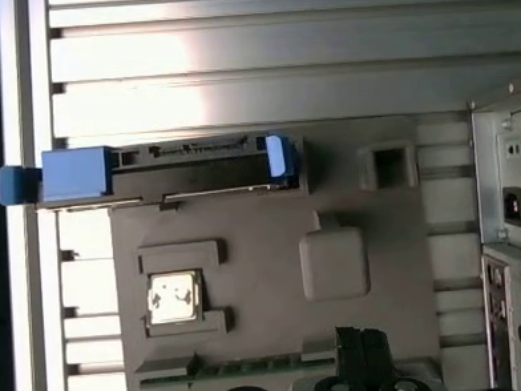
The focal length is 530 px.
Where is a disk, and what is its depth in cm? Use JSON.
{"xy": [153, 172], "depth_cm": 21.9}
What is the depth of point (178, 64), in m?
0.38
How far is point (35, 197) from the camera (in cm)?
21.6
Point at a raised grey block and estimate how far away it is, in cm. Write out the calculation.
Location: (334, 262)
Edges: (331, 229), (337, 298)
Span in the image = √((337 − 331)² + (298 − 229)²) = 69 px
Physical span ≈ 3.0 cm
Depth = focal length × physical span / span in the image = 530 × 3.0 / 69 = 23.0 cm
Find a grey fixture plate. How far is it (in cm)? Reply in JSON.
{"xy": [339, 209], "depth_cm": 36.8}
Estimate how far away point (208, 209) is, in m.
0.37
